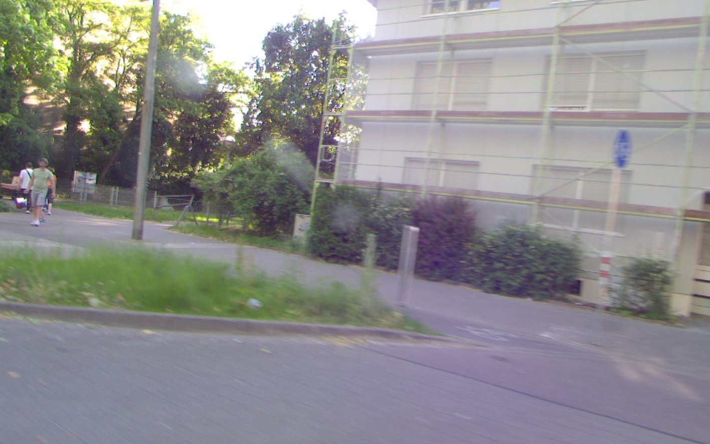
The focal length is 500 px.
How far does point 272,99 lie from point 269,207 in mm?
18716

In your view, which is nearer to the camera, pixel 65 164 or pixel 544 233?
pixel 544 233

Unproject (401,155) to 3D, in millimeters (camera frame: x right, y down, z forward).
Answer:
(1411, -1921, 14796)

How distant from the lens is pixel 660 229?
1072 cm

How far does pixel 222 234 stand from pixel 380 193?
6032mm

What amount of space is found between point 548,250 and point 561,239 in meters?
0.75

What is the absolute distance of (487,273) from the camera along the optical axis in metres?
11.7

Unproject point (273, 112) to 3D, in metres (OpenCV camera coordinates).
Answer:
(-5.61, -7.40, 35.54)

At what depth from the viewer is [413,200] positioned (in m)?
13.5

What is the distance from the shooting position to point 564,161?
11404 millimetres

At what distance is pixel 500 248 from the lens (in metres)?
11.4

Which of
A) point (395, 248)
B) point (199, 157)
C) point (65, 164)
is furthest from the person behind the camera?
point (199, 157)

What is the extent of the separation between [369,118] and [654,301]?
887 centimetres

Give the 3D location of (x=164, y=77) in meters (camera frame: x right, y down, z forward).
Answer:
(-12.91, -9.50, 35.32)

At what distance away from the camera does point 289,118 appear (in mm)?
32162

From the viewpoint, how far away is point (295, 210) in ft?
56.2

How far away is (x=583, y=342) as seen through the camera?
750 centimetres

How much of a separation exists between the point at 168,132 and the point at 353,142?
2456 cm

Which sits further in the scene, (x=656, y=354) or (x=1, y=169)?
(x=1, y=169)

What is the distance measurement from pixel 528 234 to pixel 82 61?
33.4 meters

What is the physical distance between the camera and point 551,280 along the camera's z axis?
10.7 metres

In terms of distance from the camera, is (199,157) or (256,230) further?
(199,157)

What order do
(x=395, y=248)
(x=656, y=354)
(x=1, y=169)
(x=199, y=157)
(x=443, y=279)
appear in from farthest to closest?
(x=199, y=157)
(x=1, y=169)
(x=395, y=248)
(x=443, y=279)
(x=656, y=354)
